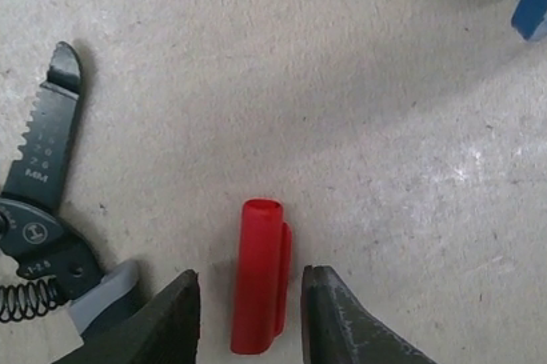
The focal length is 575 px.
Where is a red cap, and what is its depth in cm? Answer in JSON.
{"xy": [263, 256], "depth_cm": 15.0}
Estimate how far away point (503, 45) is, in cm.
15.0
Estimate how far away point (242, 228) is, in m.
0.150
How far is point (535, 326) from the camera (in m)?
0.172
